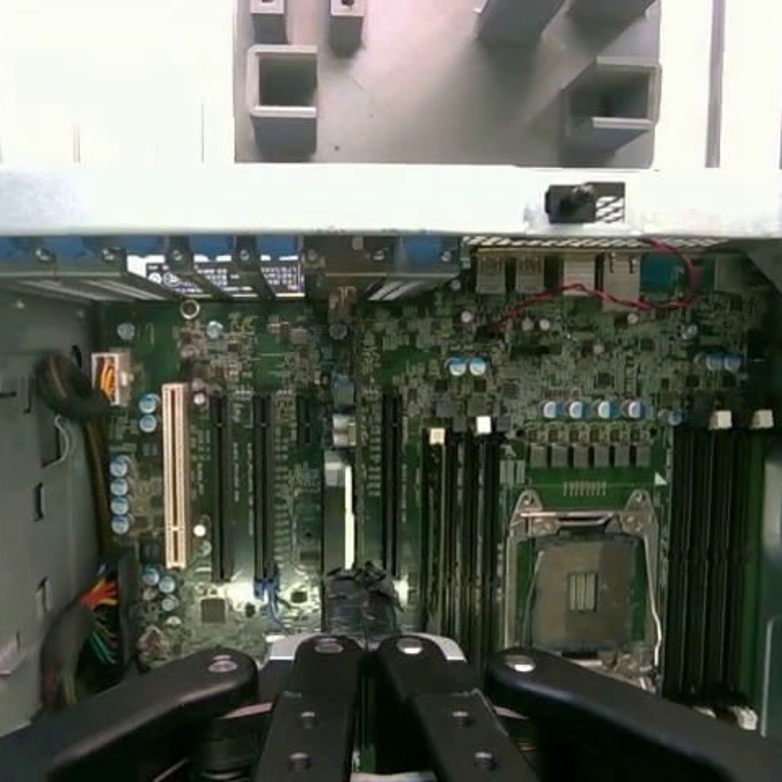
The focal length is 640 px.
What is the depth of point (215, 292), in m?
0.269
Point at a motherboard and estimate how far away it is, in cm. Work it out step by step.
Location: (507, 440)
Edge pixels: (109, 440), (750, 481)
Span in the image = √((750 - 109)² + (481 - 440)²) = 642 px
Actual span ≈ 31.4 cm
Depth = focal length · actual span / span in the image = 640 · 31.4 / 642 = 31.3 cm
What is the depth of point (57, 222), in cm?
15.3
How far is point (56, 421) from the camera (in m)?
0.257
